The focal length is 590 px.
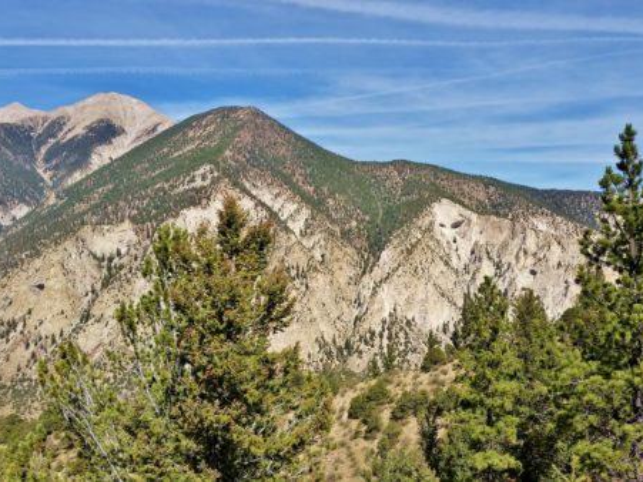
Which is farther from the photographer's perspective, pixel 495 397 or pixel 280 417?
pixel 495 397

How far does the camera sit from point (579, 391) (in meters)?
18.0

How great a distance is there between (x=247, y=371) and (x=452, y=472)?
2707 centimetres

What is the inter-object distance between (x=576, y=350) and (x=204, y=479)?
42.4 ft

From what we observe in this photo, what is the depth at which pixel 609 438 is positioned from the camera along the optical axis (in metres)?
18.0

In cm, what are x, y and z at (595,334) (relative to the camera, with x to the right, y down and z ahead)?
(929, 317, 1940)

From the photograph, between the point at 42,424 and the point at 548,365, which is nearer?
the point at 42,424

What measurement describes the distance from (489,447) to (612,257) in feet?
39.1

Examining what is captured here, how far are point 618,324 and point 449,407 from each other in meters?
37.2

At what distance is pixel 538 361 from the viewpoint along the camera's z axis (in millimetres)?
30575

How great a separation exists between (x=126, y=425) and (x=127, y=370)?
168 cm

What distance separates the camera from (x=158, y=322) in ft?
59.9

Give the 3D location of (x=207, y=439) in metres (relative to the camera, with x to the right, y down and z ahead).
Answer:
(-3.50, 6.13, 18.28)

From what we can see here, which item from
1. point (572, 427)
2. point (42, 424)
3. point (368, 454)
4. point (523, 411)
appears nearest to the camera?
point (42, 424)

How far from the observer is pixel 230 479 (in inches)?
735

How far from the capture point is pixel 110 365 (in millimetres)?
18034

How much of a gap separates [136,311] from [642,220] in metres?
16.5

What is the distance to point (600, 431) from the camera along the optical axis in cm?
1825

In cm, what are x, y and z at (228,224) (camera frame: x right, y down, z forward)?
(-316, -56, 2025)

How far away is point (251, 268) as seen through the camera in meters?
19.8

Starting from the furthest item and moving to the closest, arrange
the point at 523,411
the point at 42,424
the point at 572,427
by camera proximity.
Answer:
the point at 523,411
the point at 572,427
the point at 42,424

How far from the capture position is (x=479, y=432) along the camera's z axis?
26.7m

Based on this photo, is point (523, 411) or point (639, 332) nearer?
point (639, 332)
